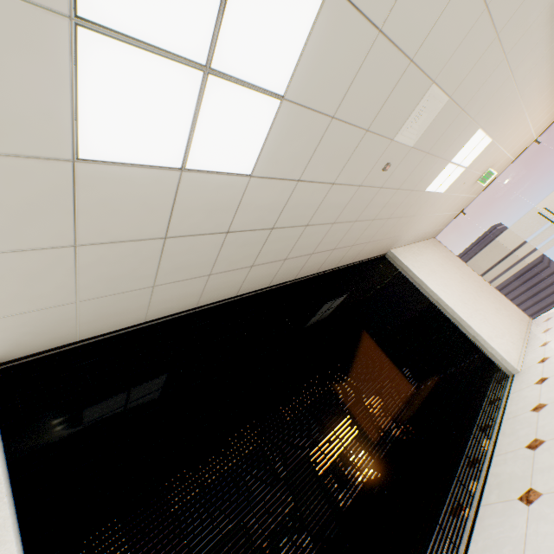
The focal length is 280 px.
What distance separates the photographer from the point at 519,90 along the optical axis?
354cm

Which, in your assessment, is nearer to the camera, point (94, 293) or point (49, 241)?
point (49, 241)

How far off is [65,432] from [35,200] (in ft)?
4.89

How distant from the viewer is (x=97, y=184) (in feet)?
4.38

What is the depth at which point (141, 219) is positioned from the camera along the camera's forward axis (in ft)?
5.35

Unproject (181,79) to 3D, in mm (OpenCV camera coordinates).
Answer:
(-418, -864, 1210)

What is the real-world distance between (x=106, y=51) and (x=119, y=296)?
1.49m

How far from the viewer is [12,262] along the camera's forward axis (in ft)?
4.51

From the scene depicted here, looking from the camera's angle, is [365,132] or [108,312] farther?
[365,132]

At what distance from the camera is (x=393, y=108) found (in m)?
2.26

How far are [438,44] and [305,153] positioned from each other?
124cm

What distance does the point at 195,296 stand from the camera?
8.64ft

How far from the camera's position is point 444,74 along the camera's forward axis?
2332 millimetres

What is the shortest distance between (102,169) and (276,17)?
41.4 inches

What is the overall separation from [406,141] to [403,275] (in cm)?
346

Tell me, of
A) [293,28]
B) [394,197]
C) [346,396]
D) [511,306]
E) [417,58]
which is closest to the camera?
[293,28]

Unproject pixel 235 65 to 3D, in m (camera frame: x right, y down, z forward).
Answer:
(-0.19, -0.99, 1.30)

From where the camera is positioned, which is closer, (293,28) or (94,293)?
(293,28)

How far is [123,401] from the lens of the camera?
2.05 m

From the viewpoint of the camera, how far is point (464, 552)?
2.33 meters

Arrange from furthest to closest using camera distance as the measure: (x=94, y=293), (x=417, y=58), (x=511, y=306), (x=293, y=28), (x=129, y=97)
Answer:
(x=511, y=306) > (x=417, y=58) > (x=94, y=293) > (x=293, y=28) > (x=129, y=97)

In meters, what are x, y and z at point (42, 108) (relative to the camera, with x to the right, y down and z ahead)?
(-0.86, -0.62, 1.02)

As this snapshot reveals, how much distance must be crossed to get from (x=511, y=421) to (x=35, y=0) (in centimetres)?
535
